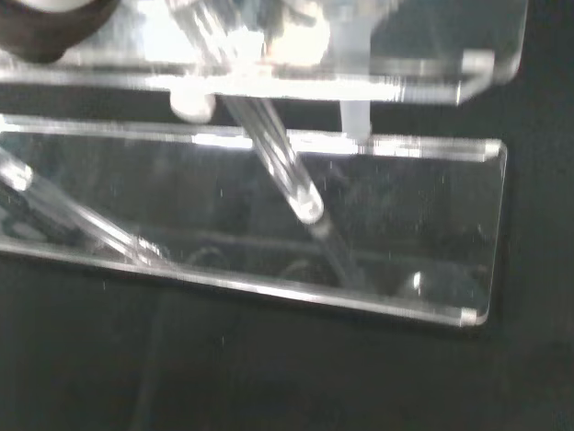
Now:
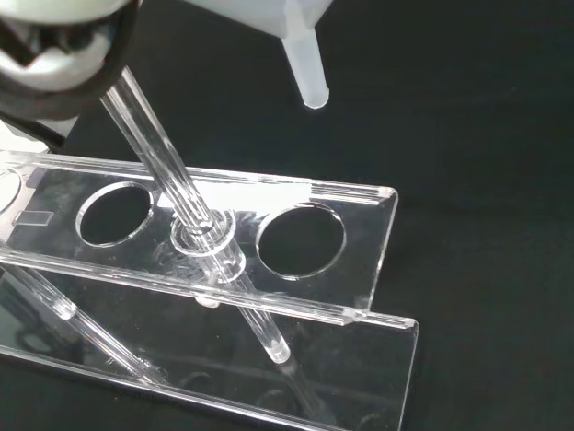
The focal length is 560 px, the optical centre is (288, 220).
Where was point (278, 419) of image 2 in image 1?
[313, 294]
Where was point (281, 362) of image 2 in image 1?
[311, 222]
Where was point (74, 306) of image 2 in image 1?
[29, 171]
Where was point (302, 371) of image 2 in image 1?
[338, 232]
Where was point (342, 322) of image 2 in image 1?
[457, 95]
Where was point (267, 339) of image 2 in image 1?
[290, 188]
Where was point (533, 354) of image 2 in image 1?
out of view
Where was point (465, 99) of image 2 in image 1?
out of view
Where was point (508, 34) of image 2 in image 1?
out of view
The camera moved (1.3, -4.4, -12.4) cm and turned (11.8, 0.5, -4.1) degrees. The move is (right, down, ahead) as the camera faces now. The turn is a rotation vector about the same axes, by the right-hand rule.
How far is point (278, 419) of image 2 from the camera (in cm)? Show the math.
In image 1: (313, 294)
Lens distortion: small
With the camera's turn undone = (313, 294) rotated by (-11.8, -0.5, 4.1) degrees = (299, 418)
Shift in x = 299 − 278 = 21 px
Pixels from centre = 299 − 288 = 11 px
Depth = (focal length × move right − pixels from centre × move ahead) / shift = (560 × 1.3 − 11 × (-12.4)) / 21 = (728 − (-136.4)) / 21 = 864.4 / 21 = 41.2 cm
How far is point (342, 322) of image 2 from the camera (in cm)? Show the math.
In image 1: (457, 95)
Lens distortion: small
With the camera's turn undone = (457, 95) rotated by (-11.8, -0.5, 4.1) degrees = (452, 224)
Shift in x = 452 − 342 = 110 px
Pixels from centre = 452 − 288 = 164 px
Depth = (focal length × move right − pixels from centre × move ahead) / shift = (560 × 1.3 − 164 × (-12.4)) / 110 = (728 − (-2033.6)) / 110 = 2761.6 / 110 = 25.1 cm
